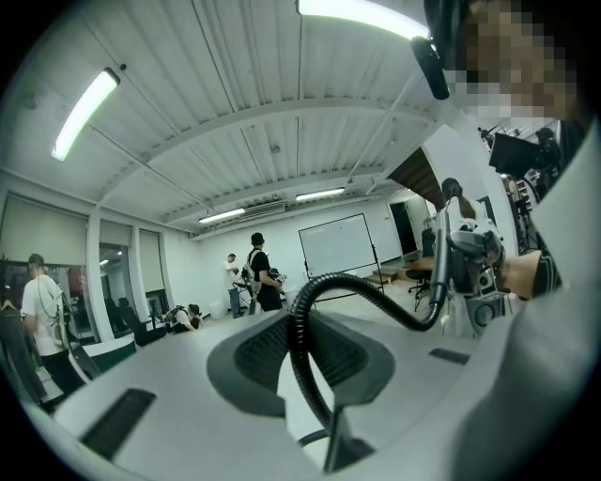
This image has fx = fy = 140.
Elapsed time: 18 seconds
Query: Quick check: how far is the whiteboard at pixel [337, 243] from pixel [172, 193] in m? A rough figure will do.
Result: The distance is about 3.1 m.
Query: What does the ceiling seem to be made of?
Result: Corrugated metal, painted white
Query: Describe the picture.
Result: A fisheye view of a bright indoor workspace with several people standing around, a whiteboard on a stand, and a black ribbed hose curving over a pale surface up close.
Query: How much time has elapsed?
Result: 18 seconds have elapsed.
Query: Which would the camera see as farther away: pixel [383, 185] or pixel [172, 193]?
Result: Pixel [383, 185] lies farther out.
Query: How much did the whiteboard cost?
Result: I can't tell the whiteboard's price from a photo.
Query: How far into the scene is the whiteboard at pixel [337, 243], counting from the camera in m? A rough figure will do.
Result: 2.3 m, roughly.
